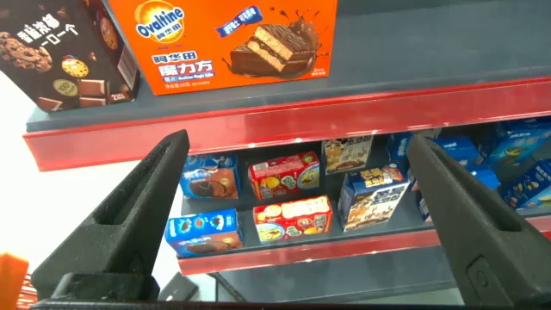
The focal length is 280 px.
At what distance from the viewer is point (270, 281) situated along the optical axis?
915 millimetres

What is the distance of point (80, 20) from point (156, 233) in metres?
0.200

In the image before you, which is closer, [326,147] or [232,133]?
[232,133]

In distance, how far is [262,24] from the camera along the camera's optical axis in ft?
0.765

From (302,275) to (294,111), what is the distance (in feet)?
2.572

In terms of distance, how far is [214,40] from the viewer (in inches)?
9.42

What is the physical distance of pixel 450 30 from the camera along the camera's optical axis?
0.335 m

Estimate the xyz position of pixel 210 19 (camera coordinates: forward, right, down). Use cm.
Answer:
(22.5, -5.2, -10.9)

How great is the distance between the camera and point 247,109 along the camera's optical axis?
267 millimetres

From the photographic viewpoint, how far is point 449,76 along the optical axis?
0.934 ft

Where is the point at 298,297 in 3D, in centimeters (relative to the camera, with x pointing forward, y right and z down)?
(87.9, 6.8, 43.8)

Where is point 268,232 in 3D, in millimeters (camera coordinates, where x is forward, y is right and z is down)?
(566, -17, 151)

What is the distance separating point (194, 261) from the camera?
0.581 meters

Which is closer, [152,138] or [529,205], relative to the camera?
[152,138]

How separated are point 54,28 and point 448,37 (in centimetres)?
38.6

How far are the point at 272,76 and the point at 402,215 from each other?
1.579 feet

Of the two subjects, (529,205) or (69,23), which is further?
(529,205)

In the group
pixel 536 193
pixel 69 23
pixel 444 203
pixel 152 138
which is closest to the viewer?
pixel 444 203

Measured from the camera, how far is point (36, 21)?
201 millimetres

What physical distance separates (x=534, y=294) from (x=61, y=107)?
0.340 meters

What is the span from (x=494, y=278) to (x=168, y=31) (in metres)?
0.250

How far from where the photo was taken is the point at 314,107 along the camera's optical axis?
271 millimetres

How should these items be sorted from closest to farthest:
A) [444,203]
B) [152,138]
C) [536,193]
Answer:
[444,203] < [152,138] < [536,193]
